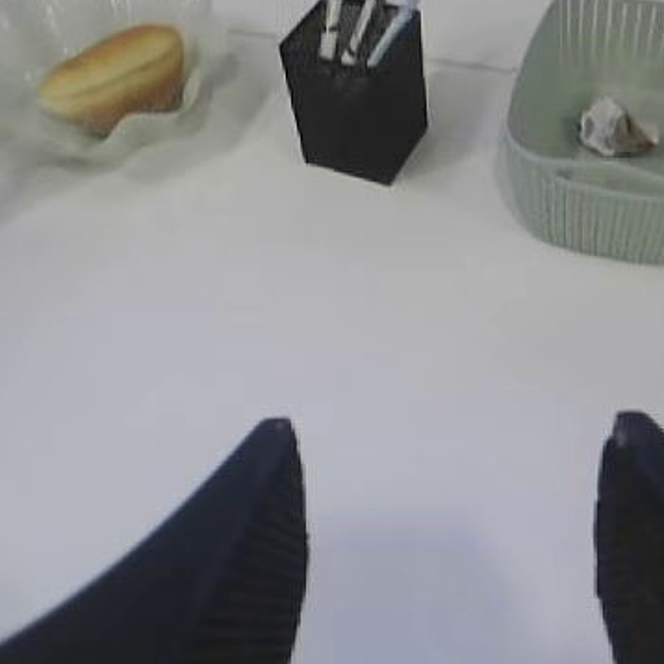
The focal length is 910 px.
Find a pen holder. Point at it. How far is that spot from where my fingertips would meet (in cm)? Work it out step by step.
Where the fingertips would meet: pixel (447, 441), depth ≈ 12.1 cm
Pen holder: pixel (360, 114), depth ≈ 61.4 cm
Ahead = object depth - fingertip depth = 61.4 - 12.1 = 49.3 cm
Right of the fingertips ≈ -6.3 cm
Down from the fingertips ≈ -11.8 cm
Straight-line distance = √(ahead² + right² + down²) = √(49.3² + (-6.3)² + (-11.8)²) = 51.1 cm
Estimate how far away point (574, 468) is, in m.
0.508
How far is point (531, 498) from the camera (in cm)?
49.8
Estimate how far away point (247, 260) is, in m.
0.618
